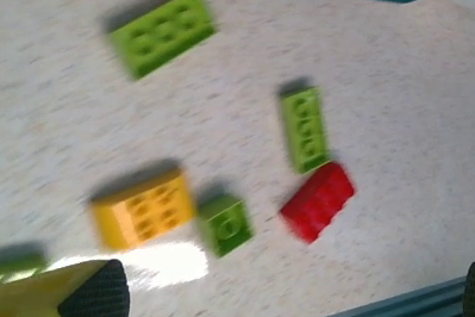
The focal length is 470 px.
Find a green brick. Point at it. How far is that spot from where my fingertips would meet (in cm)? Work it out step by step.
Where the fingertips would meet: at (295, 285), depth ≈ 9.3 cm
Green brick: at (160, 32), depth ≈ 28.0 cm
Forward = object depth − fingertip depth = 28.0 − 9.3 = 18.7 cm
Right of the fingertips ≈ -7.9 cm
Down from the fingertips ≈ -8.4 cm
Distance = √(forward² + right² + down²) = √(18.7² + (-7.9)² + (-8.4)²) = 22.0 cm
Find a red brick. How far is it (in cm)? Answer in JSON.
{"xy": [316, 200], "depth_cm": 36.7}
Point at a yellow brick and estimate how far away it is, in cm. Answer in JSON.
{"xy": [142, 207], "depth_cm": 27.7}
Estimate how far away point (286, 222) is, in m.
0.369
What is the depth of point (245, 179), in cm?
34.5
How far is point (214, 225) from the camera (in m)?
0.313
